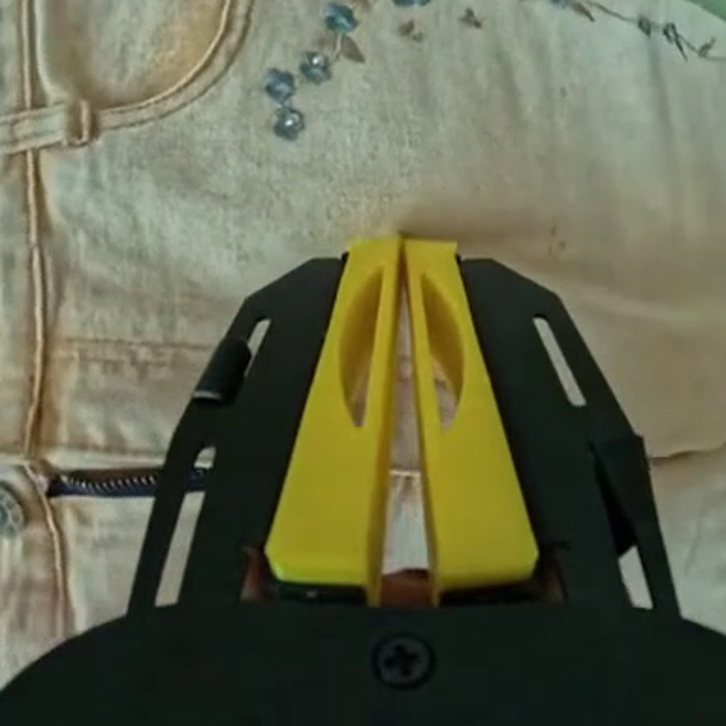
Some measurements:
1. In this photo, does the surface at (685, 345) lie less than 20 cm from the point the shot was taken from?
nope
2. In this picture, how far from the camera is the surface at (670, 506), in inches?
around 10.5 in
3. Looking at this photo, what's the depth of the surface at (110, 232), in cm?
around 20.1 cm
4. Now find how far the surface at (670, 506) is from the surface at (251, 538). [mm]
around 278 mm
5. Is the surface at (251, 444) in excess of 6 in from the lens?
nope
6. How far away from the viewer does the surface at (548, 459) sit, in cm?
around 7.7 cm
